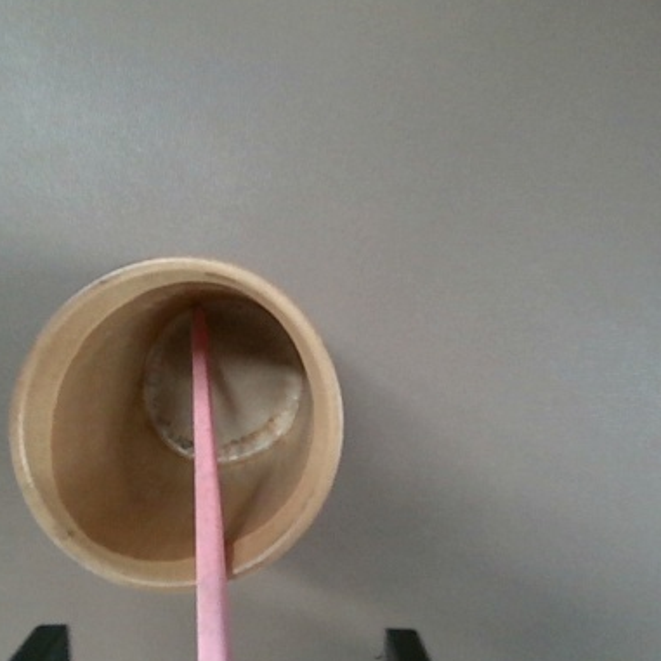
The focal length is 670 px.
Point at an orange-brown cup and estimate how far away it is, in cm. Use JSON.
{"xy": [73, 460], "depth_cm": 18.4}
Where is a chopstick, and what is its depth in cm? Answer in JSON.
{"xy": [214, 599], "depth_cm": 15.3}
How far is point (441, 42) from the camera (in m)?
0.267
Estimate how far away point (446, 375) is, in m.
0.285
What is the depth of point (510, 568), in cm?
29.6
